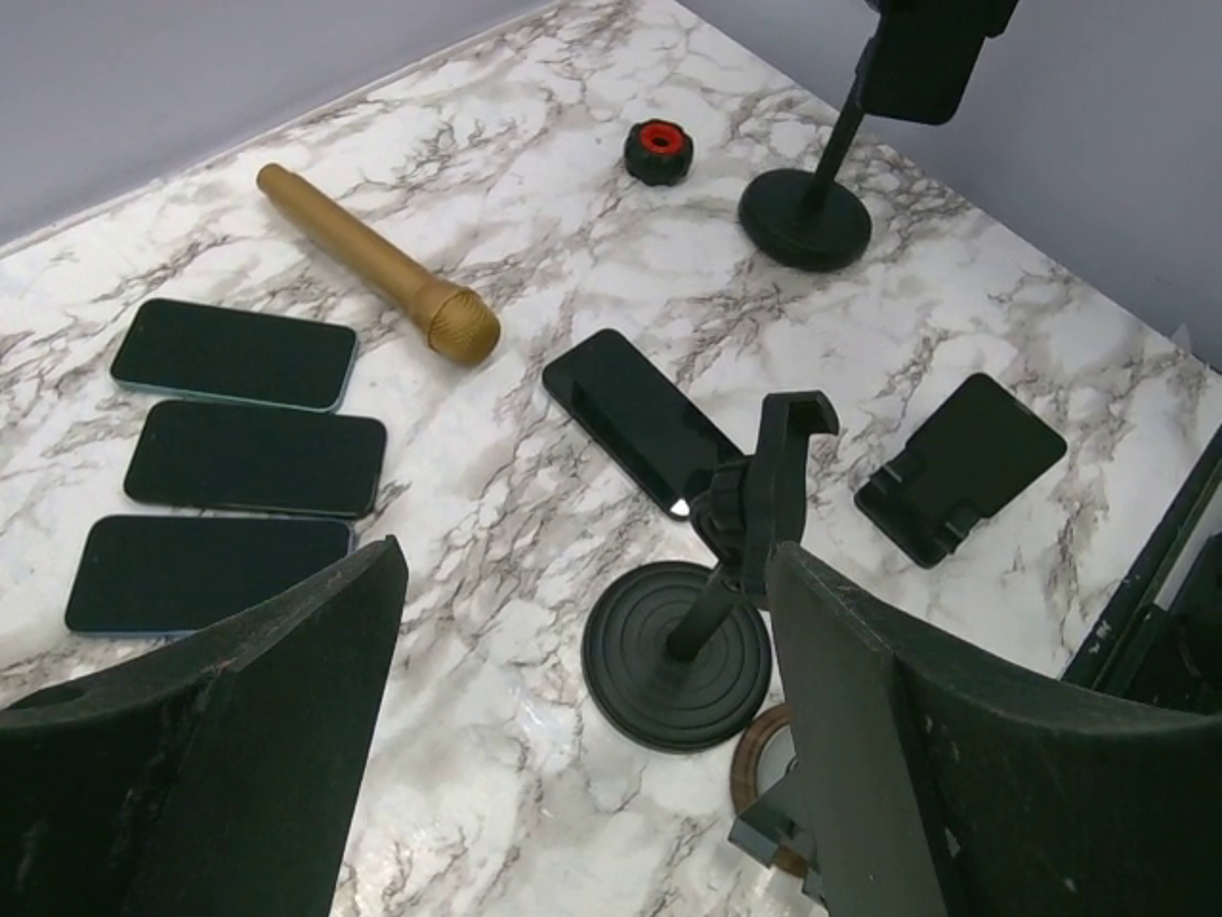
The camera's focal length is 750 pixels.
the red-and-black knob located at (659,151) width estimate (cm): 5.6
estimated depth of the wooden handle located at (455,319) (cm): 49.0
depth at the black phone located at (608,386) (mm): 524
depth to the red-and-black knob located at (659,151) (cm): 61.7
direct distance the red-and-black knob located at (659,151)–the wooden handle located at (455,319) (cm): 25.1
